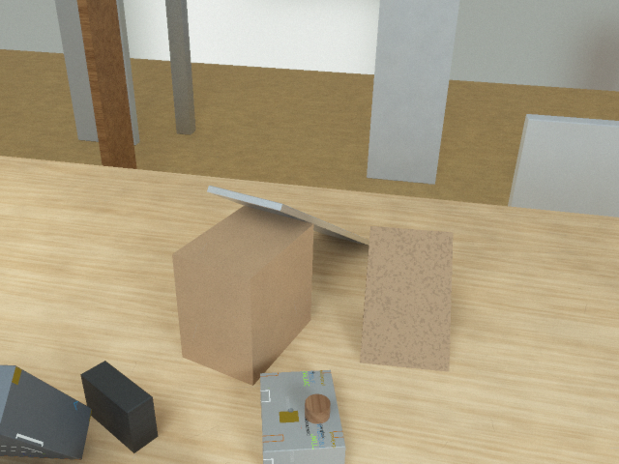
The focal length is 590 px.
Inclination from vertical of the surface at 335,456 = 0 deg
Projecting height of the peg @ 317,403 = 1.1 cm
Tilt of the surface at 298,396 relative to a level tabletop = 0 deg
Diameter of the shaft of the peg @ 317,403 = 1.8 cm
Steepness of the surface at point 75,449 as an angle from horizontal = 90 deg
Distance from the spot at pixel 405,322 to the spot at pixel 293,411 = 14.2 cm
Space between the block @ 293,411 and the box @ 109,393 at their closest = 7.6 cm
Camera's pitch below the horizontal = 28 deg
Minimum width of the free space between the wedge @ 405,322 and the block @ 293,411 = 4.4 cm
